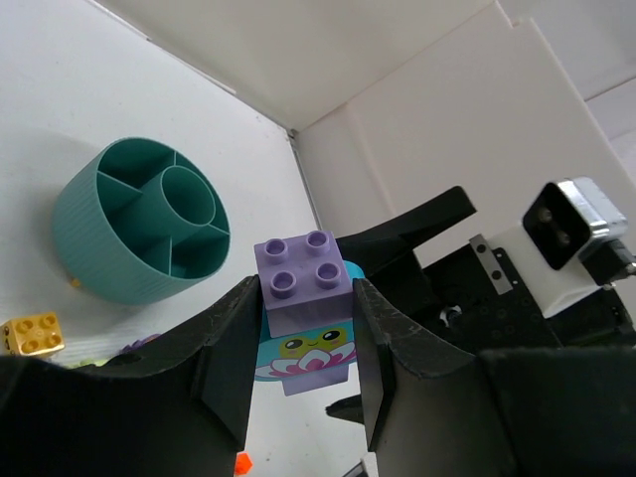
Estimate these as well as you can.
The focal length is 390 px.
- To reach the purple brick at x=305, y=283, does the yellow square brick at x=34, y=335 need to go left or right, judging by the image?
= right
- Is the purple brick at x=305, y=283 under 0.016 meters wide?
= No.
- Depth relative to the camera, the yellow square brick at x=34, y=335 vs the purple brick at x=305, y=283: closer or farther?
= farther
